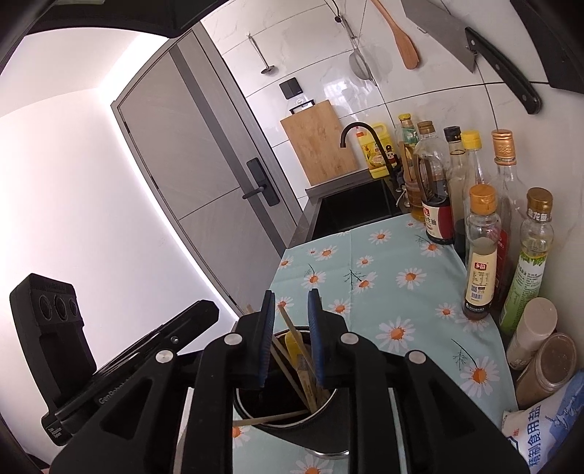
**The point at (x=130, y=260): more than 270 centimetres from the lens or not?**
nope

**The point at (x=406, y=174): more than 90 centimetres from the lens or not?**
nope

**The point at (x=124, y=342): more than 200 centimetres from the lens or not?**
nope

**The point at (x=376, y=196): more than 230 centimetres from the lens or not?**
nope

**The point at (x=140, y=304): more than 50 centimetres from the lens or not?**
yep

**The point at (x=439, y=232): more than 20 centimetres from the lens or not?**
yep

